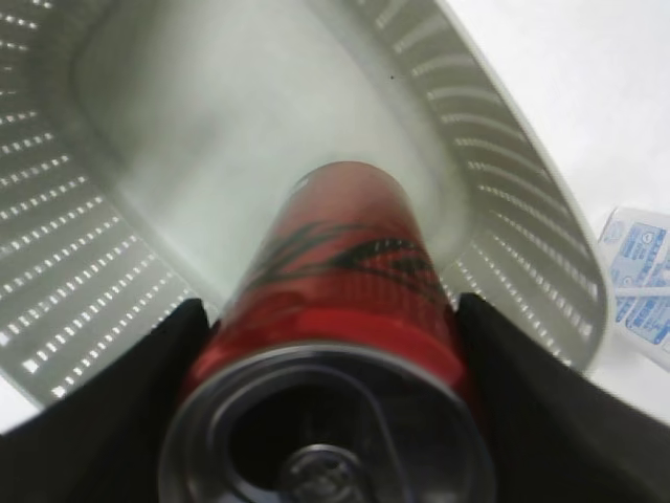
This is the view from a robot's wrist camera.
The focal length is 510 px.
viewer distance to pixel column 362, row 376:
0.075 meters
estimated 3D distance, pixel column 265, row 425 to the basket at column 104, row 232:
0.222 meters
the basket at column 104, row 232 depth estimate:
0.268 meters
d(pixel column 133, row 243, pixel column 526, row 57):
0.224 meters
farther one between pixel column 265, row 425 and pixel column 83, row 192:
pixel column 83, row 192
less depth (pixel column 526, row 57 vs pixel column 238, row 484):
pixel column 238, row 484
